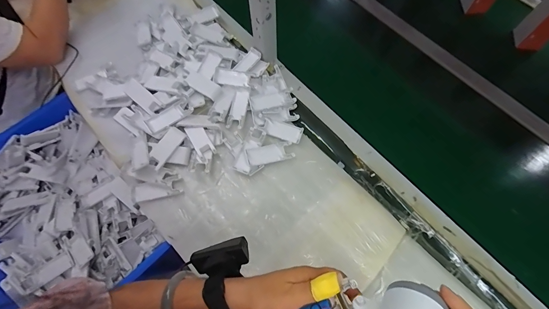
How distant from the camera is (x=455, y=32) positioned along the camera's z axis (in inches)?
35.47

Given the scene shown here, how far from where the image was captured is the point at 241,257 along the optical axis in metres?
0.359

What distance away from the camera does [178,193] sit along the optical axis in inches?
23.23

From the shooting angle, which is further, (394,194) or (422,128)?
(422,128)

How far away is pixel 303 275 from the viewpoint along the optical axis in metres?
0.317

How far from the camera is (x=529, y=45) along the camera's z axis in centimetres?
71.5

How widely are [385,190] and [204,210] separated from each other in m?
0.376

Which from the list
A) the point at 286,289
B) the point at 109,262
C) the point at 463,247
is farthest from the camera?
the point at 109,262

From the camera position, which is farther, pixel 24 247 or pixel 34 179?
pixel 34 179

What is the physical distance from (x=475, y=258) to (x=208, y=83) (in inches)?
25.85

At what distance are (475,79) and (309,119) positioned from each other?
49.1cm

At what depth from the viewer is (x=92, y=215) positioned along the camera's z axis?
0.676 m

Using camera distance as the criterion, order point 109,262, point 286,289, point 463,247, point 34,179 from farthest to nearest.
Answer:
1. point 34,179
2. point 109,262
3. point 463,247
4. point 286,289

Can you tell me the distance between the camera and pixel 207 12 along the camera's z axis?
0.741 meters

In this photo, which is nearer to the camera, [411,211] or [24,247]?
[411,211]

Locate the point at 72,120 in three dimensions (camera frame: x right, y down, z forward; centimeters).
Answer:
(-54.5, -9.2, 76.9)

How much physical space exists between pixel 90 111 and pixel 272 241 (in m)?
0.511

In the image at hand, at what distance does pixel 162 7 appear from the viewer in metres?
0.785

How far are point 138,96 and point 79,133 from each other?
26.6 cm

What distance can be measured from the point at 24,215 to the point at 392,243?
0.874m

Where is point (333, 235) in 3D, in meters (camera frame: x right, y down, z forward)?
(0.115, 0.158, 0.556)

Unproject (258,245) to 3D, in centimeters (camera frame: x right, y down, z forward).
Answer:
(-3.1, 17.8, 55.7)

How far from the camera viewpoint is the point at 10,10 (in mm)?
842
